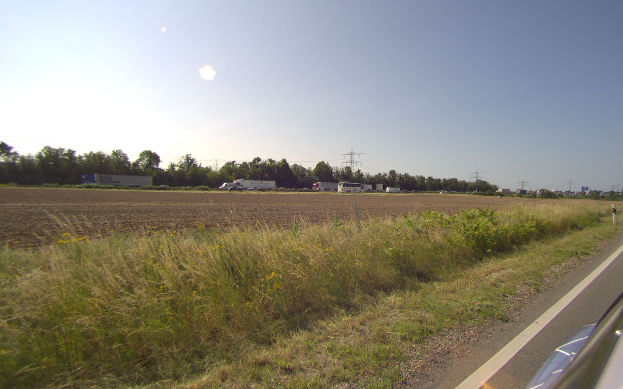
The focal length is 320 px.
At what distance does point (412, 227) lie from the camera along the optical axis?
8.39 meters

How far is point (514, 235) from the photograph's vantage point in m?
10.2

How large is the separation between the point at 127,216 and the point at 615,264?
49.2 ft

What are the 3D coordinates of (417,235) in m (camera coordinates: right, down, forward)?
(2.76, 1.07, 8.04)

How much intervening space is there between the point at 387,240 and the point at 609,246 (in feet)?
23.5

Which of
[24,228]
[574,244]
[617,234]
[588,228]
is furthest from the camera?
[588,228]

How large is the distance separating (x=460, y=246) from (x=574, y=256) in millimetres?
2626

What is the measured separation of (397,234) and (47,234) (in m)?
8.69

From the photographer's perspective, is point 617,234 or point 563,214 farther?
point 563,214

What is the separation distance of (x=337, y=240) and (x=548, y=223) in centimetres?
1062

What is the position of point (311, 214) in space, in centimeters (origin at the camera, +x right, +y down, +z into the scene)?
(21, 122, 1743)

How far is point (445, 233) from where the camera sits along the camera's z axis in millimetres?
8161

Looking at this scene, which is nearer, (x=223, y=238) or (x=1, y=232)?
(x=223, y=238)

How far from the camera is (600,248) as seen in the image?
346 inches

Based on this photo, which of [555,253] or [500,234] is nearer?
[555,253]

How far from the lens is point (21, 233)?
8.02 m

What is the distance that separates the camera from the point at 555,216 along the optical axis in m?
14.5

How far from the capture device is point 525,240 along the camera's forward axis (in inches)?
397

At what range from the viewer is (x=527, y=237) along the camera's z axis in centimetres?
1074

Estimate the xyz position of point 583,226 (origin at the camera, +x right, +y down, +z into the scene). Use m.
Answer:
(13.51, 1.66, 15.77)

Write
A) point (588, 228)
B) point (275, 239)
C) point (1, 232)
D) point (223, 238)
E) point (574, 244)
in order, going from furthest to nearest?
point (588, 228)
point (574, 244)
point (1, 232)
point (275, 239)
point (223, 238)

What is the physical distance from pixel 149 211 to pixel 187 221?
178 inches

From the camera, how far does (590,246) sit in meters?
9.18
